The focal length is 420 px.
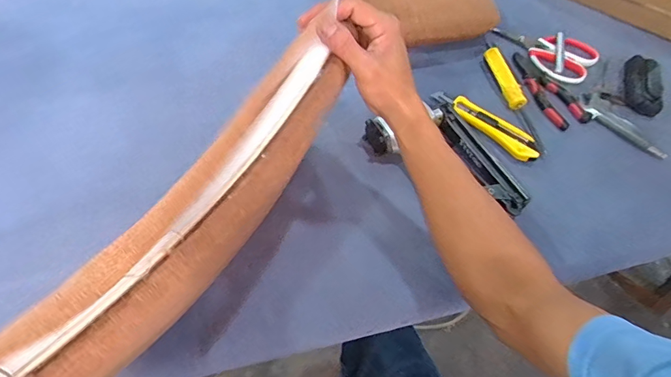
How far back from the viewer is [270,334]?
1.523 feet

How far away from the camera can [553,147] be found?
57.2cm

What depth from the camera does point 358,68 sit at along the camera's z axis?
0.380 m

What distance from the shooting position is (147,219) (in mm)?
270

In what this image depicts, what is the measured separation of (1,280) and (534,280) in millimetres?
563

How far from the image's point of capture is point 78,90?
2.061ft

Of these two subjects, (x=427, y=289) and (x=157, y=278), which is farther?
(x=427, y=289)

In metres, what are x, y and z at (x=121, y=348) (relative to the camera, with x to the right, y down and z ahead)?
(-0.138, 0.103, 0.272)

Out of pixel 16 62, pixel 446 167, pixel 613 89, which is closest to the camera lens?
pixel 446 167

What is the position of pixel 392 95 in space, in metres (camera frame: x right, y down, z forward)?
(0.054, -0.087, 0.396)

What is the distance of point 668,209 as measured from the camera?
545mm

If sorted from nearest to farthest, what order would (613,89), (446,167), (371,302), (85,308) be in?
1. (85,308)
2. (446,167)
3. (371,302)
4. (613,89)

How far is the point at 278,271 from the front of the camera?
48.7 centimetres

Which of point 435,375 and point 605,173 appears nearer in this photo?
point 605,173

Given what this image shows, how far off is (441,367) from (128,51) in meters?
1.024

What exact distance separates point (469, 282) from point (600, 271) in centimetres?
22.3

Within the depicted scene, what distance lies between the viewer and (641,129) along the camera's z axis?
573 mm

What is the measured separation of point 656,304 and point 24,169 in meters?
1.481

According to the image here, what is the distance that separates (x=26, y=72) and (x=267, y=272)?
1.719 feet

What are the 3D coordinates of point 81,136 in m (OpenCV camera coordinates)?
(-0.352, -0.072, 0.584)

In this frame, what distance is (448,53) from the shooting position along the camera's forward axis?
65.0cm

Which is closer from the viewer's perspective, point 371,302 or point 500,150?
point 371,302

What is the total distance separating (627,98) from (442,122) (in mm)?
270
